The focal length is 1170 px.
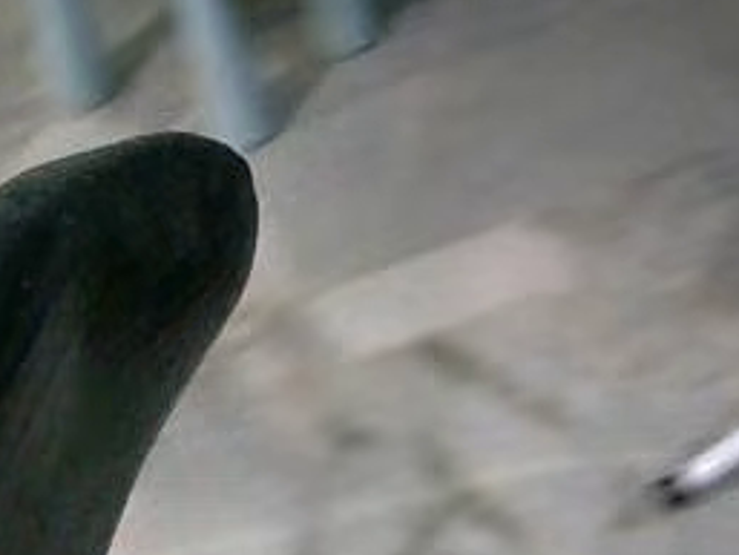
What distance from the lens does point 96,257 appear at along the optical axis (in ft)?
0.26

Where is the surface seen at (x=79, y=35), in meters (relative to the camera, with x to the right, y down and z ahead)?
(-0.351, -0.294, 1.416)

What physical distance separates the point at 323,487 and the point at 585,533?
0.23 meters

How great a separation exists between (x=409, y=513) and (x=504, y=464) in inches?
3.64

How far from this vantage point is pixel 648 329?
1.12 meters

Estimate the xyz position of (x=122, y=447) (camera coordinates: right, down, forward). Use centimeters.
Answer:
(-1.7, 1.2, 8.6)

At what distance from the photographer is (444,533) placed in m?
1.00

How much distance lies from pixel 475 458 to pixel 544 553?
106 millimetres

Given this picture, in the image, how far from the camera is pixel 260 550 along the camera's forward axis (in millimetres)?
1008

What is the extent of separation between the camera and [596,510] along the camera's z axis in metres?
0.99

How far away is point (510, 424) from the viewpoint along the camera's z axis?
106.3 centimetres

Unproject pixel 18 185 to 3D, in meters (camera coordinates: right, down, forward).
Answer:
(-0.024, -0.006, 0.080)

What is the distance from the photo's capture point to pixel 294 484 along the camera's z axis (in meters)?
1.05

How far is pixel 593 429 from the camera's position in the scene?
1.05 m

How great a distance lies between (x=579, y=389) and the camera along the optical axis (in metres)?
1.08
